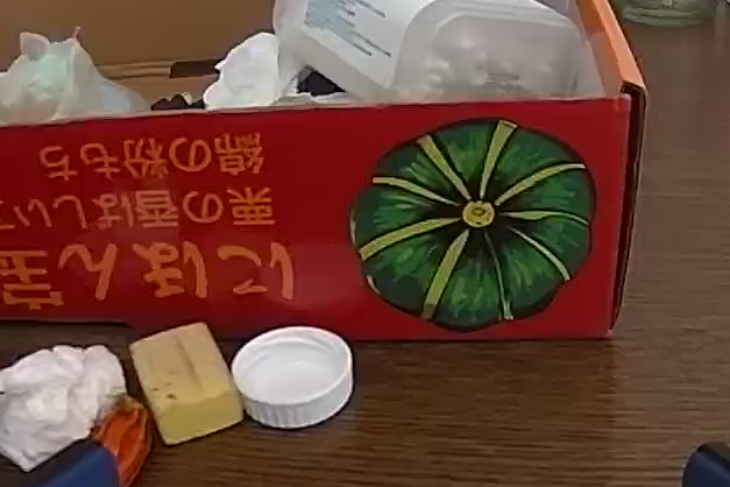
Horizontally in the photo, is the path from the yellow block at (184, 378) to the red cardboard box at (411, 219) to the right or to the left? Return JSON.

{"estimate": "right"}

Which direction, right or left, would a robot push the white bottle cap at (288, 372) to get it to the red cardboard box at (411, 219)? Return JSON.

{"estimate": "right"}

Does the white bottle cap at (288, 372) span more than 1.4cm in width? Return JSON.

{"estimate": true}

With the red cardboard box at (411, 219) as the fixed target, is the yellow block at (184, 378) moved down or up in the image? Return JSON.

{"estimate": "up"}

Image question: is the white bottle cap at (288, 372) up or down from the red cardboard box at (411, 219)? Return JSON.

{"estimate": "down"}

